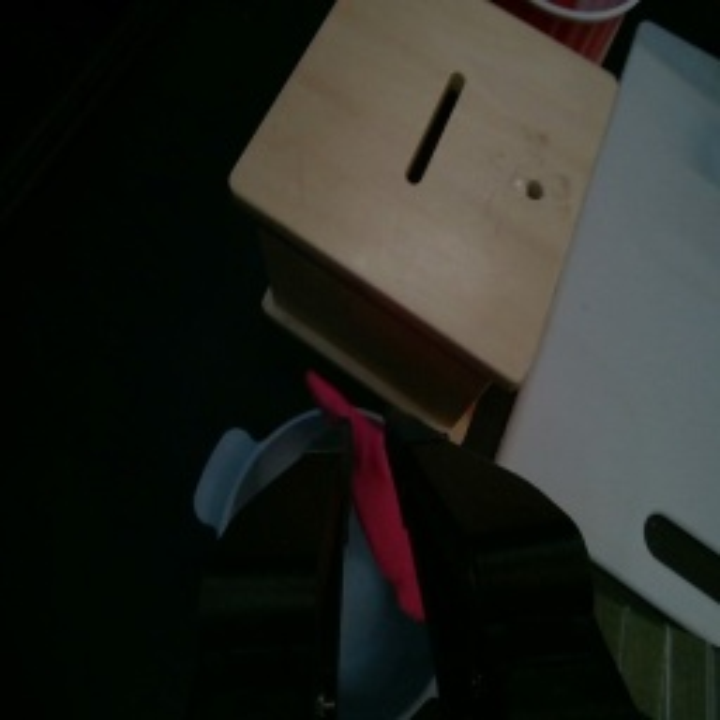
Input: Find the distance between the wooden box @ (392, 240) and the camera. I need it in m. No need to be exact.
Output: 0.22
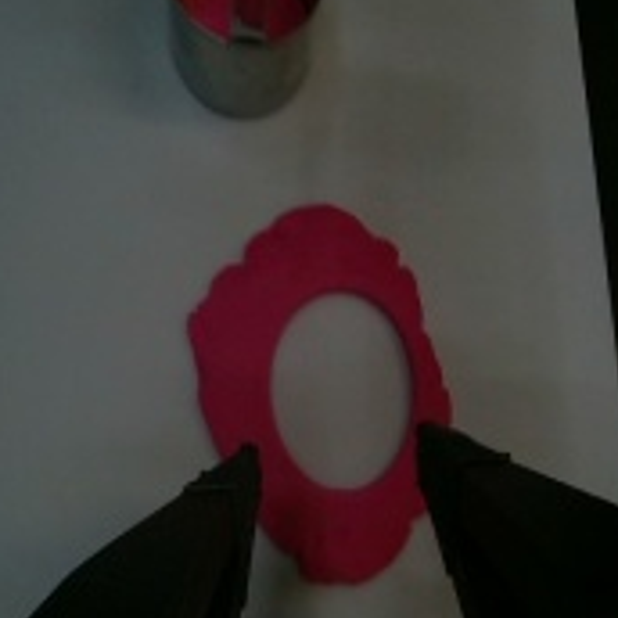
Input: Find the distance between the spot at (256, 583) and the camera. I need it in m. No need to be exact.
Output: 0.20
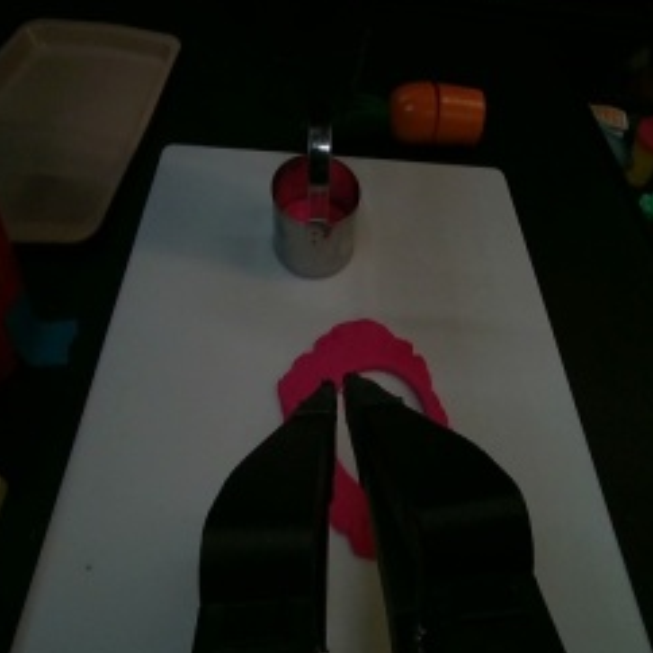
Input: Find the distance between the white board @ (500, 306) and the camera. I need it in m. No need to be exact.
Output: 0.28
